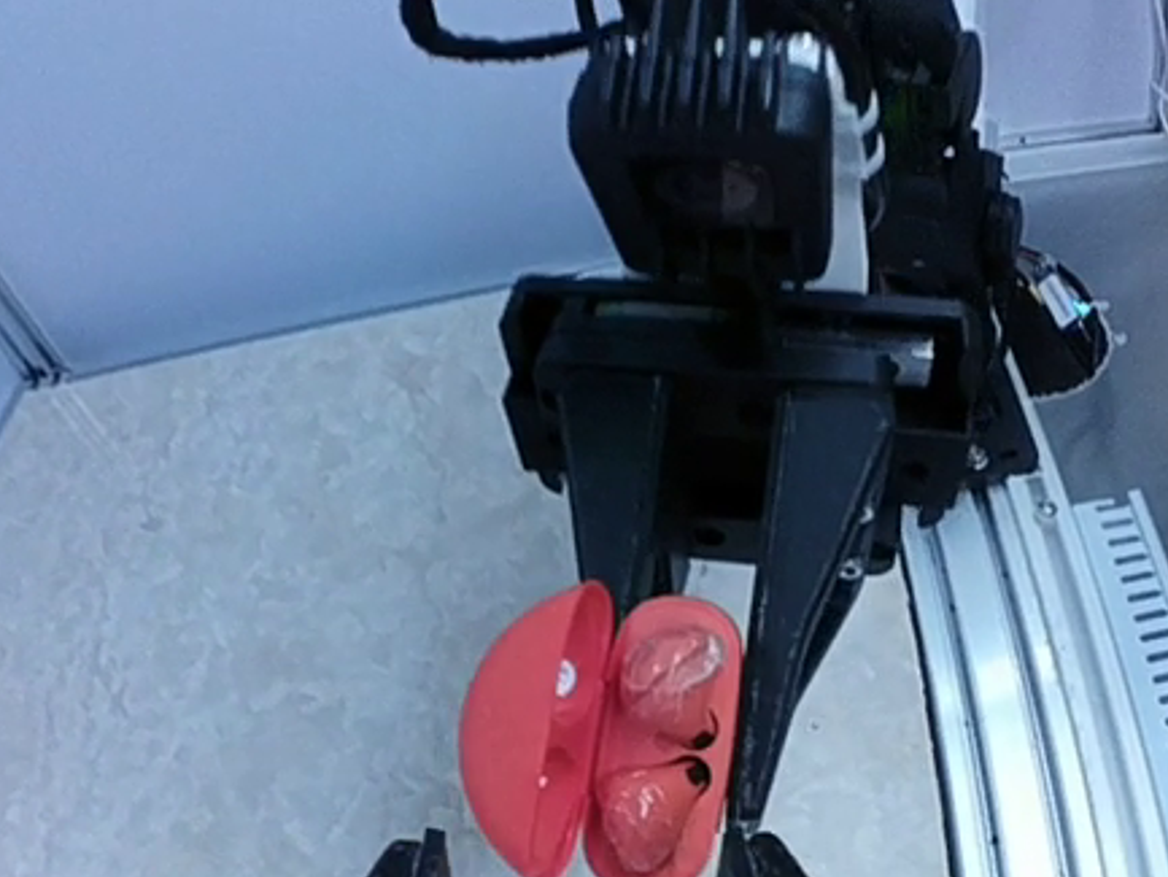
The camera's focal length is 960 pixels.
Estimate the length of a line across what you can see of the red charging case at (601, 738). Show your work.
Physical size ≈ 4.1 cm
Opposite edges: (461, 721), (732, 755)
Size in the image = √((732 - 461)² + (755 - 721)²) = 273 px
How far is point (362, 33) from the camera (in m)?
0.622
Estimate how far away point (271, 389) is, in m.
0.671
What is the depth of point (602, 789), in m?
0.133
